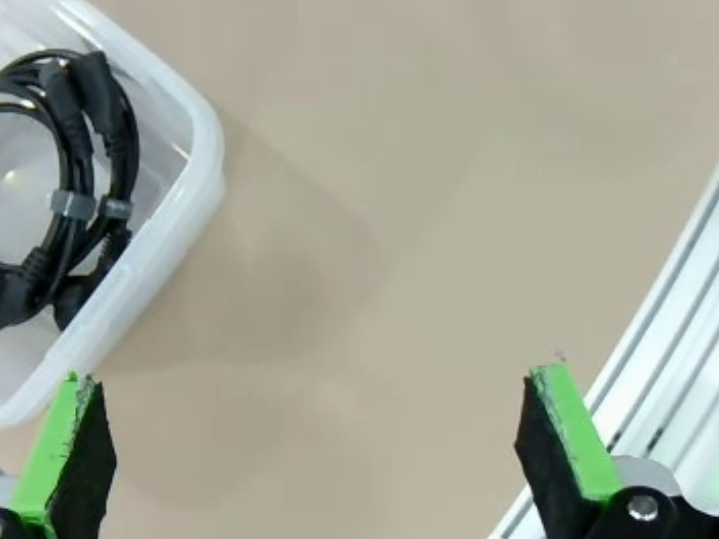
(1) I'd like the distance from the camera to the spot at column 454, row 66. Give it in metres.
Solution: About 0.451 metres.
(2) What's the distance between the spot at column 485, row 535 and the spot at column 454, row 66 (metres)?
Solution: roughly 0.289 metres
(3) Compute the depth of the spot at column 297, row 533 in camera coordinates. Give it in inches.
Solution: 16.9 inches, roughly.
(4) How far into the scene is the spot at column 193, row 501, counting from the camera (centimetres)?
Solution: Somewhere near 43.5 centimetres.
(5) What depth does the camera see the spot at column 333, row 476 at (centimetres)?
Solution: Looks like 43.2 centimetres.
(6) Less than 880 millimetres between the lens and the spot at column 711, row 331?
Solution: yes
